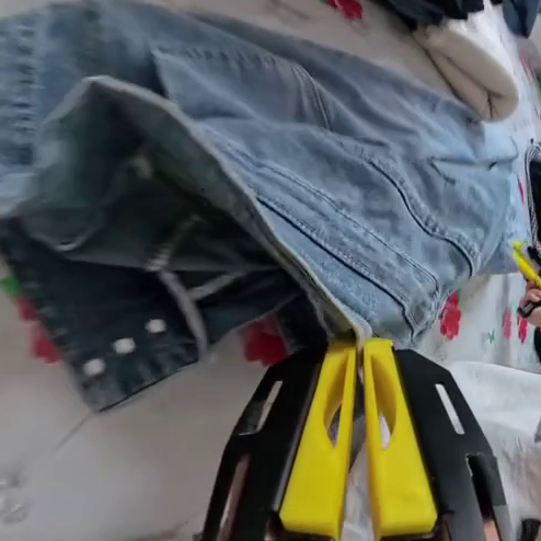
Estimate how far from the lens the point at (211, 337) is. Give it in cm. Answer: Around 23.5 cm
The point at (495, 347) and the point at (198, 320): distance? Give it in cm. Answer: Around 64.0 cm
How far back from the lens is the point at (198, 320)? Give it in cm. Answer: Around 23.0 cm
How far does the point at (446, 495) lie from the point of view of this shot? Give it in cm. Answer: Around 4.7 cm
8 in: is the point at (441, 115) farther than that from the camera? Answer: Yes
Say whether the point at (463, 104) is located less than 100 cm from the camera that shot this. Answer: Yes
